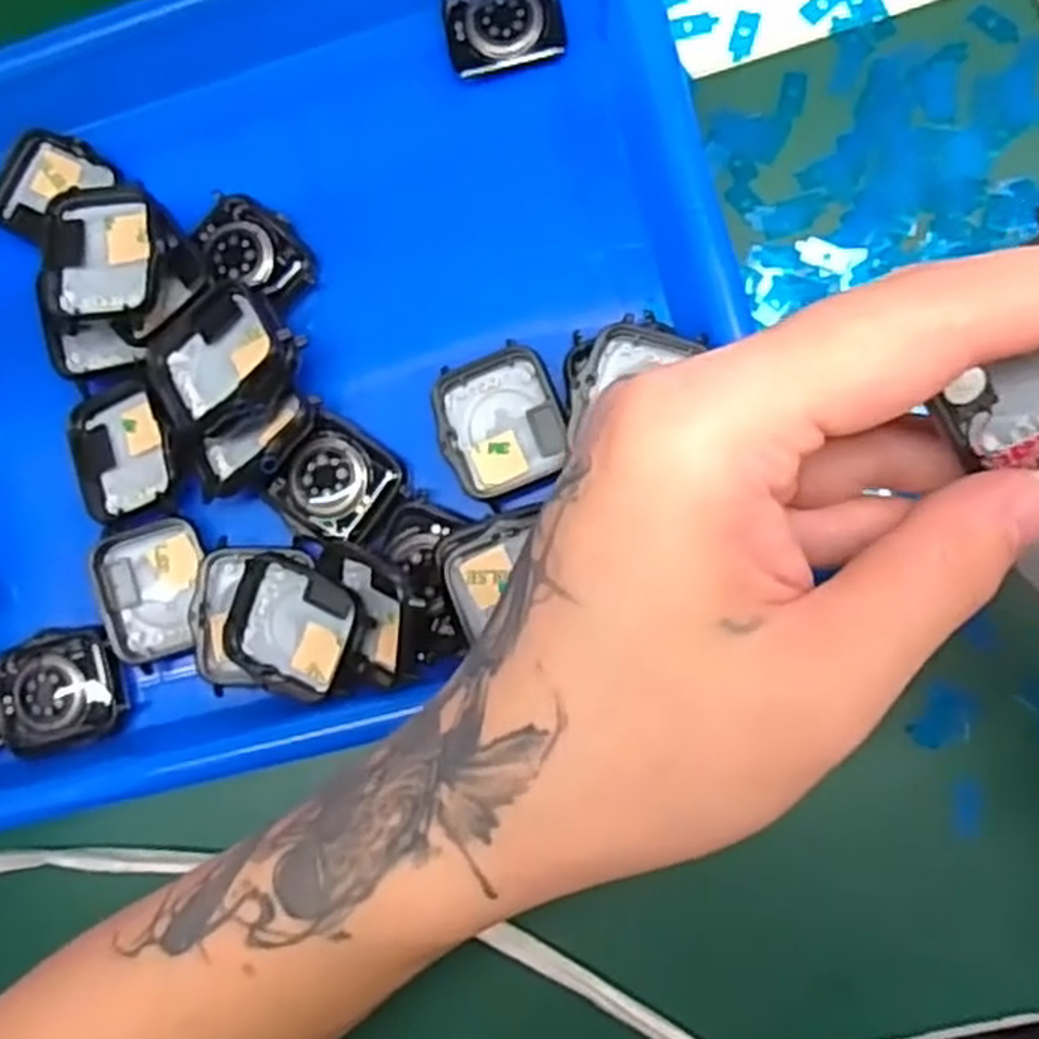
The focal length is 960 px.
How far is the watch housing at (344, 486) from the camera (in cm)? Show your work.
Endpoints: (367, 435), (301, 535)
True span: about 3.8 cm
Span in the image = sqrt((367 - 301)^2 + (535 - 435)^2) = 120 px
Depth = focal length * true span / span in the image = 960 * 3.8 / 120 = 30.4 cm
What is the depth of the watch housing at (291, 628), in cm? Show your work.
Endpoints: (314, 566), (268, 691)
True span: about 4.1 cm
Span in the image = sqrt((314 - 268)^2 + (691 - 566)^2) = 133 px
Depth = focal length * true span / span in the image = 960 * 4.1 / 133 = 29.6 cm
